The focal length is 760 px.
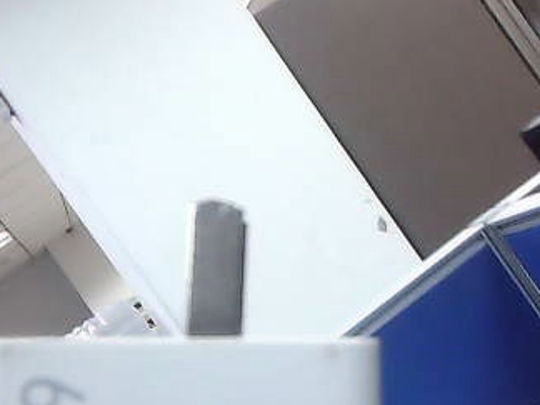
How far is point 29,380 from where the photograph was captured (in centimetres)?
7.5

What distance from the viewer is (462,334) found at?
56.5cm

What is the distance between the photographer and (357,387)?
0.271 ft

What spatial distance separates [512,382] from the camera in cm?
56.5

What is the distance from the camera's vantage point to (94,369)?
0.251 ft

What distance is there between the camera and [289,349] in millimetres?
82
